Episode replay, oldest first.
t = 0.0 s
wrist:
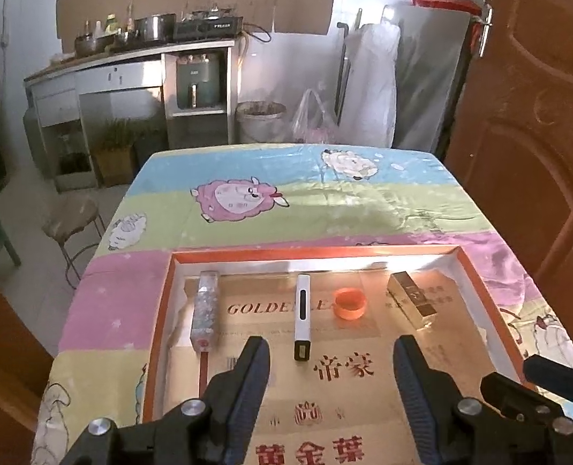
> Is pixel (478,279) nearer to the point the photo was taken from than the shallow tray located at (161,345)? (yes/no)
no
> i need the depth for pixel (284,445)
Somewhere near 0.195 m.
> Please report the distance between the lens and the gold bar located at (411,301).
0.275 m from the camera.
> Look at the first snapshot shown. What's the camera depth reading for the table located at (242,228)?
Its depth is about 0.388 m.
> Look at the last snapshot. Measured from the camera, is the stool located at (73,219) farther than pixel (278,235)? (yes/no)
yes
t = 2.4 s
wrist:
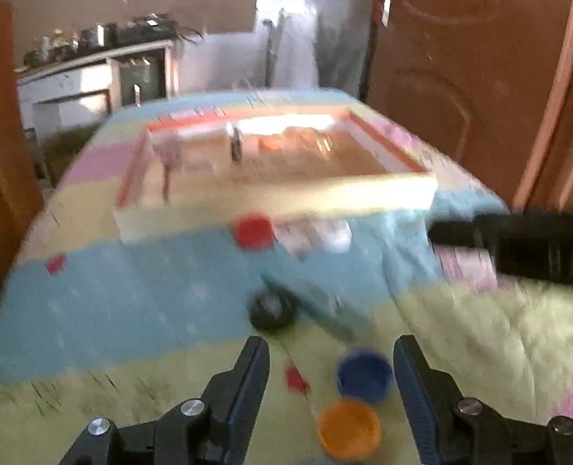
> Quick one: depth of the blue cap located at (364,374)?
0.162 m from the camera.
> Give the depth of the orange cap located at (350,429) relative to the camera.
Estimated at 0.136 m.
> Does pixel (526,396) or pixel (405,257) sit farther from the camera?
The more distant is pixel (405,257).
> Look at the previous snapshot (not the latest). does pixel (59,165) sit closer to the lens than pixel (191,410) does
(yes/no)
no
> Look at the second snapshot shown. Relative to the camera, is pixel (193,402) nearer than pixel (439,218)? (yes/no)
yes
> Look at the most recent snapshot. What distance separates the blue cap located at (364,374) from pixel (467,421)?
That's roughly 0.104 m.
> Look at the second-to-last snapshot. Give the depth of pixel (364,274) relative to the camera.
Pixel (364,274) sits about 0.324 m away.
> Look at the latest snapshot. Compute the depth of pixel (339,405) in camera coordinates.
Looks like 0.143 m.
